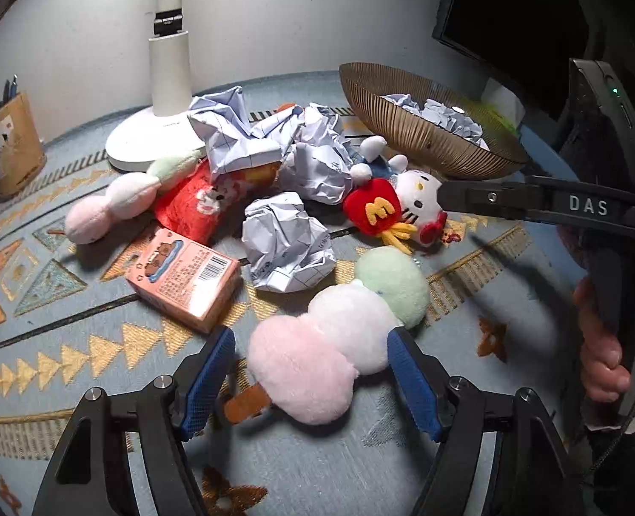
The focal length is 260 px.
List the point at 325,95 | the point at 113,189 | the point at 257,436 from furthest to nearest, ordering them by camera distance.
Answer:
the point at 325,95 → the point at 113,189 → the point at 257,436

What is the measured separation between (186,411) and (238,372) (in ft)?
0.19

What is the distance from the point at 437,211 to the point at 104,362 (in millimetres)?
235

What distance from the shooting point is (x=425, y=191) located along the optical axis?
0.562 ft

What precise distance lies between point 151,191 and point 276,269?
0.10m

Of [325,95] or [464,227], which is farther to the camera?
[325,95]

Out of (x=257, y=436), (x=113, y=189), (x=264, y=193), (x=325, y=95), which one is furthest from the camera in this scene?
(x=325, y=95)

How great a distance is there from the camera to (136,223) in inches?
6.26

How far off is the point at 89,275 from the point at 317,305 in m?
0.15

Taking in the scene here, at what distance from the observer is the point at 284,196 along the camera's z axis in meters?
0.14

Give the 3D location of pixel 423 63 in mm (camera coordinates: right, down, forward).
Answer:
(219, -393, 390)

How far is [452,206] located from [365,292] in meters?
0.07

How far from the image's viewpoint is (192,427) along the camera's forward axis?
6.0 cm

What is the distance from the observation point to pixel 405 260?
137mm

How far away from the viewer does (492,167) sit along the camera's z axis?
20.1 centimetres

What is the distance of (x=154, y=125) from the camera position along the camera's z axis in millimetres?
214

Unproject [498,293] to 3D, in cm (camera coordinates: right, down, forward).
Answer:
(15.2, 2.9, 18.1)

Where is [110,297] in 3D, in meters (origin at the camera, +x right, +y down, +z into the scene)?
(-0.127, 0.024, 0.124)

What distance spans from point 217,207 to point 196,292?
5.7cm

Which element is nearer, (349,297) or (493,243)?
(349,297)

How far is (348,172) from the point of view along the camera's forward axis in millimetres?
168

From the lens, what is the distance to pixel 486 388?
0.13 meters
